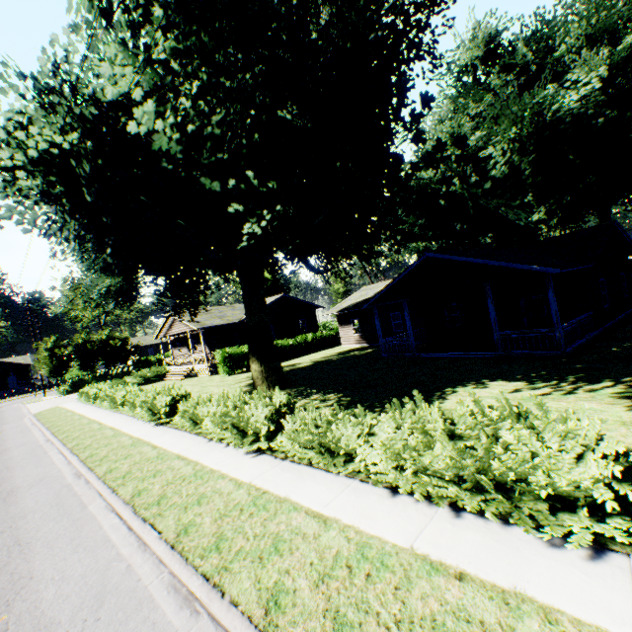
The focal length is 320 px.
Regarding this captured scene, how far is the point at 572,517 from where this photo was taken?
4.19 metres

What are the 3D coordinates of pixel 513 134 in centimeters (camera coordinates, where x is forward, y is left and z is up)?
(2361, -1472, 1354)

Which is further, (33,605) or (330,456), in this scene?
(330,456)

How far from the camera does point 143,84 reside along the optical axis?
7621mm

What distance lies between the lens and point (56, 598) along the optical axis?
485 centimetres

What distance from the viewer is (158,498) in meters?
7.23

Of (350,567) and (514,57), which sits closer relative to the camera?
(350,567)

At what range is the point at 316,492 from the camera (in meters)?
6.27

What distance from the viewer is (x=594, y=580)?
3479 mm

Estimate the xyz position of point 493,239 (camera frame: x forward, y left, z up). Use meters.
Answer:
(54.12, -30.36, 13.11)

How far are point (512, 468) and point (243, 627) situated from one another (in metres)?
3.97

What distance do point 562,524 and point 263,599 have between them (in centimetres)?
421

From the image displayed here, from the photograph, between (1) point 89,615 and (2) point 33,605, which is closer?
(1) point 89,615

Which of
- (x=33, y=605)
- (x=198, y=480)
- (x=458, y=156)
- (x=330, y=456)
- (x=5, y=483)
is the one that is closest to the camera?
(x=33, y=605)

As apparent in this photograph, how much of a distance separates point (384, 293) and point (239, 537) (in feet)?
55.5

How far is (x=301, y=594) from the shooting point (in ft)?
13.1

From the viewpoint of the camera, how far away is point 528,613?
10.7 ft

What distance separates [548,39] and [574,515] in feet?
123

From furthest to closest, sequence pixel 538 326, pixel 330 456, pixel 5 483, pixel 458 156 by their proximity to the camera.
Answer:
1. pixel 538 326
2. pixel 5 483
3. pixel 458 156
4. pixel 330 456

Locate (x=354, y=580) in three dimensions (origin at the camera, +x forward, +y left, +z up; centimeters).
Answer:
(405, -49, -339)

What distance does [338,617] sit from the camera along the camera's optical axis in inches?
142

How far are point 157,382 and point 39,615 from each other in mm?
29674

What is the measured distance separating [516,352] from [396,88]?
12.2 metres
